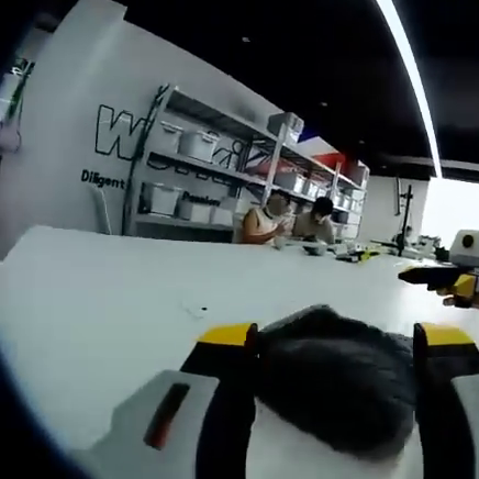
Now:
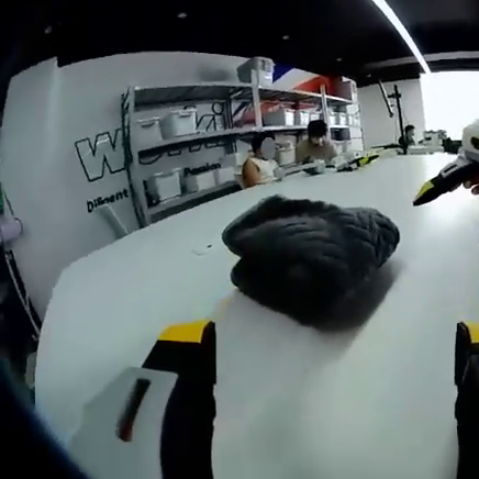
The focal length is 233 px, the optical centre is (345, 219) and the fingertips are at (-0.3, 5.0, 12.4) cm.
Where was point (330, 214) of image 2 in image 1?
[390, 350]
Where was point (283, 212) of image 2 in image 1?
[335, 332]
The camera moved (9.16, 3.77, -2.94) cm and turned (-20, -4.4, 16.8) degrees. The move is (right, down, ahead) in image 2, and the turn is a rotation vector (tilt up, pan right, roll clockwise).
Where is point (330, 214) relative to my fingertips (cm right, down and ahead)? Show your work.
Match in image 1: (390, 350)
Lens distortion: too large to triangulate
Depth by eye ≈ 23.9 cm
Right of the camera = (x − centre x) × depth ÷ focal length = (330 − 345) × 23.9 ÷ 233 = -1.5 cm
Down from the camera = (y − centre y) × depth ÷ focal length = (214 − 219) × 23.9 ÷ 233 = -0.5 cm
Offset = (right, down, depth) − fingertips = (-1.5, -0.5, 23.9) − (-0.3, 5.0, 12.4) = (-1.2, -5.5, 11.5) cm
If I closed now, would that point be between the fingertips? no
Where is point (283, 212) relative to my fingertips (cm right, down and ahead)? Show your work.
Match in image 1: (335, 332)
Lens distortion: large, but it has little effect on this depth
Without the rotation = (335, 332) rotated by (20, 4.4, -16.8) degrees = (372, 240)
Shift in x = 372 − 283 = 89 px
Pixels from centre = 372 − 345 = 27 px
Depth = (focal length × move right − pixels from centre × move ahead) ÷ shift = (233 × 9.16 − 27 × (-2.94)) ÷ 89 = (2134.28 − (-79.38)) ÷ 89 = 2213.66 ÷ 89 = 24.9 cm
Right of the camera = (x − centre x) × depth ÷ focal length = (283 − 345) × 24.9 ÷ 233 = -6.6 cm
Down from the camera = (y − centre y) × depth ÷ focal length = (212 − 219) × 24.9 ÷ 233 = -0.7 cm
Offset = (right, down, depth) − fingertips = (-6.6, -0.7, 24.9) − (-0.3, 5.0, 12.4) = (-6.3, -5.7, 12.5) cm
If I closed now, would that point be between the fingertips? no
